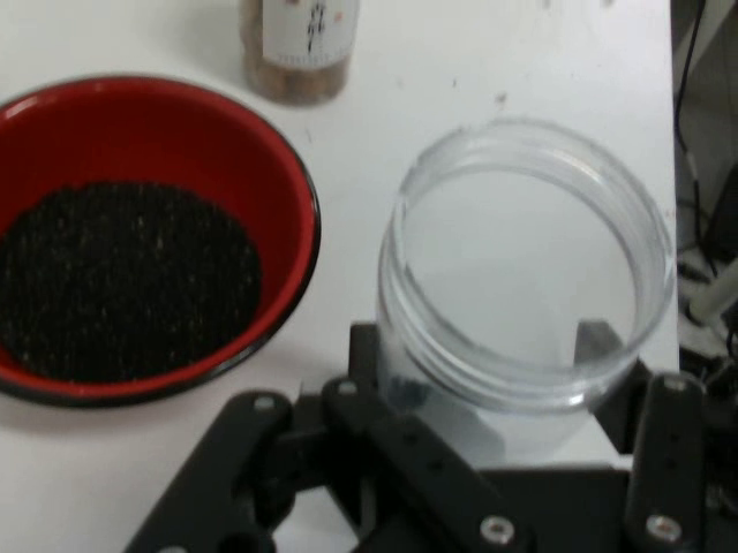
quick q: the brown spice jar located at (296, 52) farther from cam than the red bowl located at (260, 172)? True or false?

True

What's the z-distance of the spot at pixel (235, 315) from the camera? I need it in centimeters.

Around 29.8 centimeters

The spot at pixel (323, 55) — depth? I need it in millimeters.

Around 365 millimeters

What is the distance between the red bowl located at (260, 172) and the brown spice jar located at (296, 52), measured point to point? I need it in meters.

Around 0.084 meters

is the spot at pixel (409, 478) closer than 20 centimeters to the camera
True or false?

True

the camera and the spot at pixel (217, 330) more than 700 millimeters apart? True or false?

False

